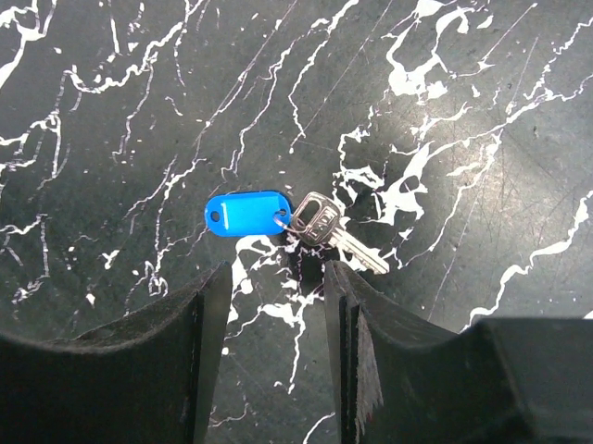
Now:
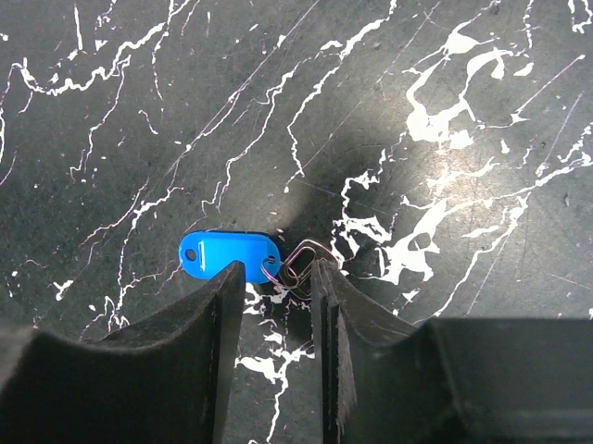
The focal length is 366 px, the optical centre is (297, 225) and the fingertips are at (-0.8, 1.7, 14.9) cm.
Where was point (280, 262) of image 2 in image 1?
[290, 215]
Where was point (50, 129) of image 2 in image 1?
[95, 121]
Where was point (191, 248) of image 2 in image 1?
[215, 210]
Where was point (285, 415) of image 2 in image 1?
[305, 356]
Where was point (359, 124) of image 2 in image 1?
[349, 87]
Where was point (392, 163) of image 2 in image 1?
[379, 117]
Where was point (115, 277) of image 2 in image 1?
[153, 244]
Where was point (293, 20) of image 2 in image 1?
[286, 6]
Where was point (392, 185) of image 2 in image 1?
[381, 136]
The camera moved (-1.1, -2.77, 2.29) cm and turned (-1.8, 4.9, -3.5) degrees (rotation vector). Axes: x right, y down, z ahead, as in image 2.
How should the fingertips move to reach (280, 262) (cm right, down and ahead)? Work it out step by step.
Same point in image 1: (290, 215)
Lens distortion: small
With the camera's turn undone = (290, 215) rotated by (1.8, -4.9, 3.5) degrees = (260, 202)
Shift in y = 202 - 262 = -60 px
Pixels from centre = 202 - 225 = -23 px
Depth = (focal length · move down - pixels from centre · move ahead) / shift = (366 · (-2.77) - (-23) · 2.29) / (-60) = (-1013.82 - (-52.67)) / (-60) = -961.15 / (-60) = 16.0 cm
Right of the camera = (x - centre x) · depth / focal length = (280 - 297) · 16.0 / 366 = -0.7 cm
Down from the camera = (y - centre y) · depth / focal length = (262 - 225) · 16.0 / 366 = 1.6 cm
Offset = (right, down, depth) - fingertips = (-0.7, 1.6, 16.0) - (-0.8, 1.7, 14.9) = (0.1, -0.1, 1.1) cm
Between the fingers? maybe
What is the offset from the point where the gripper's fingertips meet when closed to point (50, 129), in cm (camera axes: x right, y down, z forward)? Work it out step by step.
Same point in image 1: (95, 121)
Lens distortion: small
With the camera's turn undone = (95, 121) rotated by (1.8, -4.9, 3.5) degrees = (57, 89)
Shift in y = 89 - 129 = -40 px
Pixels from centre = 89 - 225 = -136 px
Depth = (focal length · move down - pixels from centre · move ahead) / shift = (366 · (-2.77) - (-136) · 2.29) / (-40) = (-1013.82 - (-311.44)) / (-40) = -702.38 / (-40) = 17.6 cm
Right of the camera ≈ -12.1 cm
Down from the camera ≈ -4.7 cm
Offset = (right, down, depth) - fingertips = (-12.1, -4.7, 17.6) - (-0.8, 1.7, 14.9) = (-11.3, -6.4, 2.7) cm
Between the fingers? no
